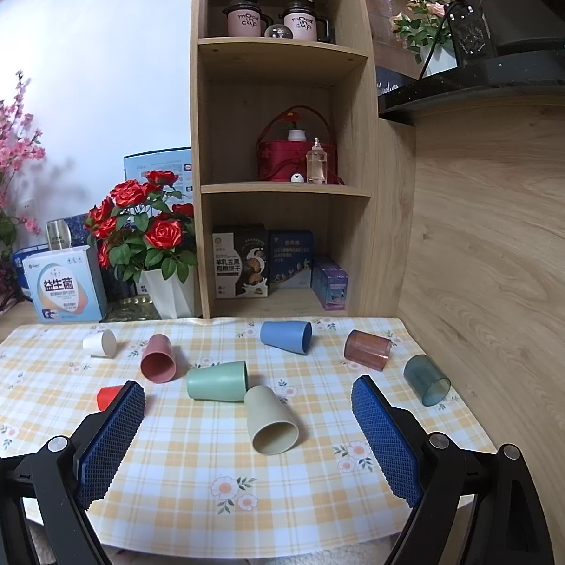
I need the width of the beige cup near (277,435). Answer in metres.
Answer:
around 0.066 metres
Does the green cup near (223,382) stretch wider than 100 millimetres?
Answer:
no
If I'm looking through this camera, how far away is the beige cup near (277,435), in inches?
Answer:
around 16.3 inches
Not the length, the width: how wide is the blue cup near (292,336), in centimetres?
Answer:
around 6.3 centimetres
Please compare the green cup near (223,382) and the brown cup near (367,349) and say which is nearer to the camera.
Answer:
the green cup
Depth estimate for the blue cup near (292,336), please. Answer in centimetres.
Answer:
around 60.3 centimetres
